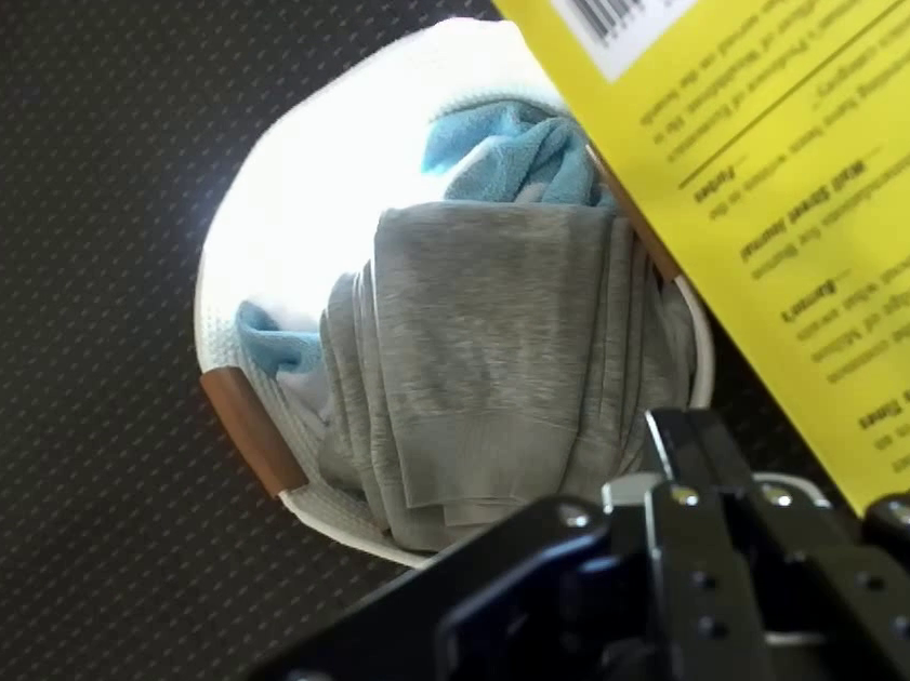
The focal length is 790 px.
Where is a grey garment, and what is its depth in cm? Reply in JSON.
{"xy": [501, 360], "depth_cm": 56.7}
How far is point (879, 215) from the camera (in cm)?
14.3
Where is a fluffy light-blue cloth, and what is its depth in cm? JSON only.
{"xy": [521, 142], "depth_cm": 65.5}
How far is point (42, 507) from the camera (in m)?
1.09
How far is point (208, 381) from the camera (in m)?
0.62
